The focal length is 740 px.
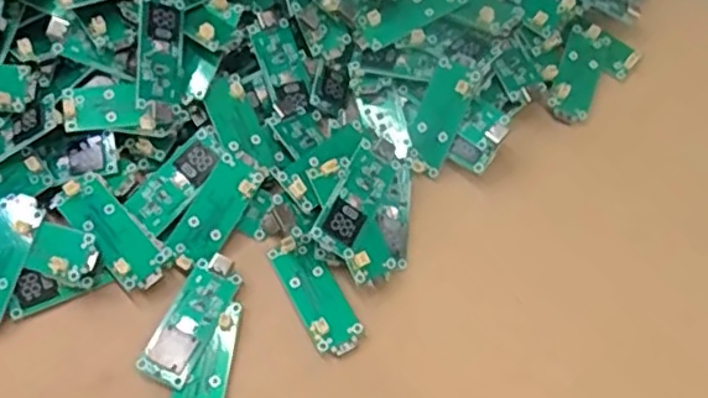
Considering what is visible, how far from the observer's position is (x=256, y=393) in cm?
27.1

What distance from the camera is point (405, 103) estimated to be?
1.054 feet

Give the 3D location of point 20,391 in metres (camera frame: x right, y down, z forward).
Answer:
(-0.122, 0.070, 0.269)

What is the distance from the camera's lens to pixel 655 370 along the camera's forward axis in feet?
0.913

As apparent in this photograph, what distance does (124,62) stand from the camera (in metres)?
0.304

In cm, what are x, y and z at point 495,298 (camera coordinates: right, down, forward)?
(5.6, 3.9, 29.2)

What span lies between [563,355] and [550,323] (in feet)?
0.045

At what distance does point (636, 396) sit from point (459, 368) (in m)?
0.065

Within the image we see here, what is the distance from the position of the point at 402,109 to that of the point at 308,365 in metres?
0.117

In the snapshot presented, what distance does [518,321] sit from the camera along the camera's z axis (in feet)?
0.945

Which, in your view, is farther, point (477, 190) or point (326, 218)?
point (477, 190)

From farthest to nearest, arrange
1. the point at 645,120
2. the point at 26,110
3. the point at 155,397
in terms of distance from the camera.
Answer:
the point at 645,120
the point at 26,110
the point at 155,397

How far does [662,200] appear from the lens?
316 mm

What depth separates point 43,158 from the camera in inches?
11.66

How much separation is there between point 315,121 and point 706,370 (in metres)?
0.184

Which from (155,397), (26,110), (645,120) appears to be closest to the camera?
(155,397)

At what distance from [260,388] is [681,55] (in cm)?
24.7

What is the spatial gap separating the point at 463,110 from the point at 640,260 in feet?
0.312

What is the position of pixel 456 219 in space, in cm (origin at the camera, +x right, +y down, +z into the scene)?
(4.3, 0.9, 30.8)

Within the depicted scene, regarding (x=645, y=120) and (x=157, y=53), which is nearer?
(x=157, y=53)

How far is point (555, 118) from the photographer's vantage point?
330 millimetres

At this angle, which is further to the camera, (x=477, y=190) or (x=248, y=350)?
(x=477, y=190)

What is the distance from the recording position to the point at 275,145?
0.313 metres
